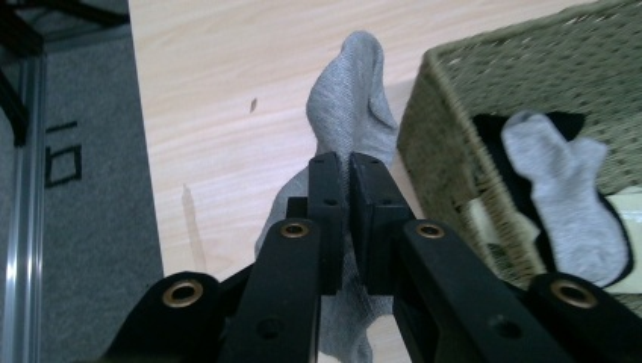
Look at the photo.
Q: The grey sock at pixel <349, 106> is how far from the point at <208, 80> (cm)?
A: 25.8 centimetres.
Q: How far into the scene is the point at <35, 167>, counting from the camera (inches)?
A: 39.5 inches.
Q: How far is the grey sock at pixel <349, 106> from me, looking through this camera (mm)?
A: 133 millimetres.
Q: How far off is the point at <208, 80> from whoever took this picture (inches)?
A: 13.5 inches.
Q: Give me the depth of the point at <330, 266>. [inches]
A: 3.5 inches.
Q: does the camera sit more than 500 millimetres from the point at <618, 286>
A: No.
